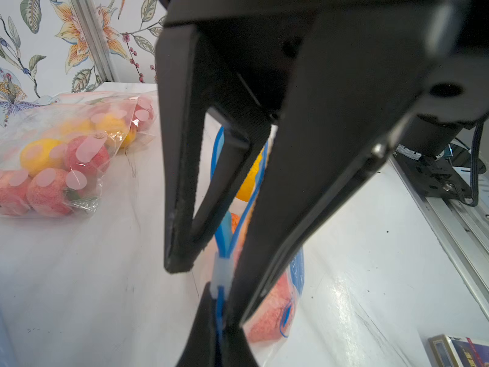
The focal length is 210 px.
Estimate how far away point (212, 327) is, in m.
0.068
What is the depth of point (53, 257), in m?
0.255
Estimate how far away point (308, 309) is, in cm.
21.1
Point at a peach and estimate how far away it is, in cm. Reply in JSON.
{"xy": [2, 190], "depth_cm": 26.5}
